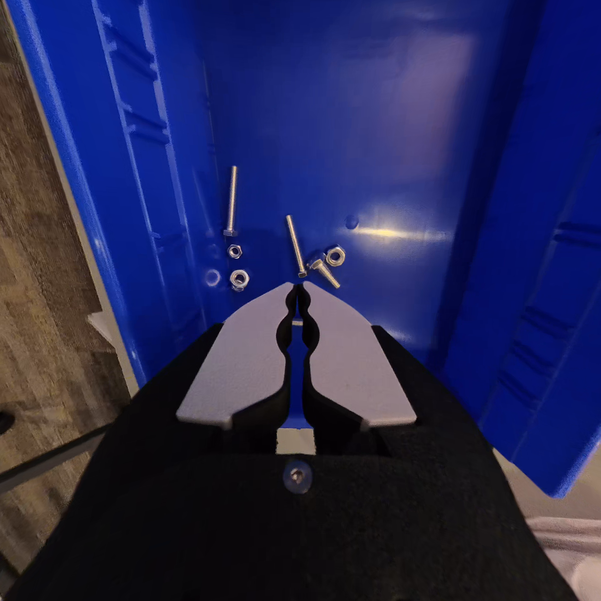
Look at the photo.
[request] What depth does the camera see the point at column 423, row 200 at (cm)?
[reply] Roughly 17.1cm.
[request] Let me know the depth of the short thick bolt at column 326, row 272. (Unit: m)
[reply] Its depth is about 0.185m.
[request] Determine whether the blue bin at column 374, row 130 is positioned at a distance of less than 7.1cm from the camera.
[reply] No
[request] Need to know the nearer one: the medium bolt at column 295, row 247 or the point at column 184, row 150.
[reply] The point at column 184, row 150, I think.
